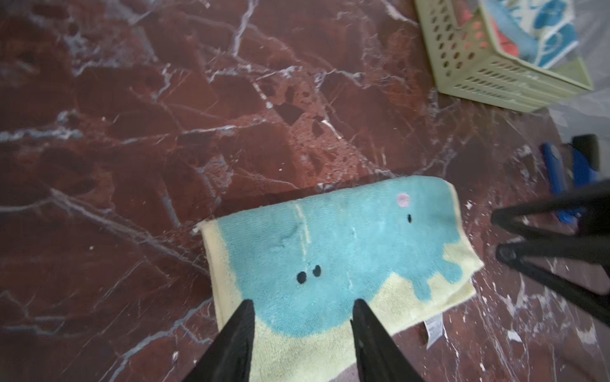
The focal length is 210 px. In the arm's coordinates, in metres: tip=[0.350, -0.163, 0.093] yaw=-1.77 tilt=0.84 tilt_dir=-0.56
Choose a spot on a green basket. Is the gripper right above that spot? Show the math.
Green basket: pixel (477, 73)
Spot straight below the gripper: (267, 295)
Error right in the image ≈ 0.268 m
Error up in the image ≈ 0.245 m
Image right, in the arm's axes = (cos(yaw), sin(yaw)) = (cos(-1.77), sin(-1.77)) = (-0.198, -0.980)
Image up, in the arm's axes = (-sin(yaw), cos(yaw)) = (0.980, -0.198)
Move = error right * image right + error up * image up = 0.268 * (-0.198, -0.980) + 0.245 * (0.980, -0.198) = (0.187, -0.311) m
Target = tip + move = (0.350, -0.163) + (0.187, -0.311) = (0.537, -0.474) m
Length of the move = sqrt(0.187^2 + (-0.311)^2) = 0.363 m
Lined up (within 0.02 m)? 0.363 >= 0.02, so no
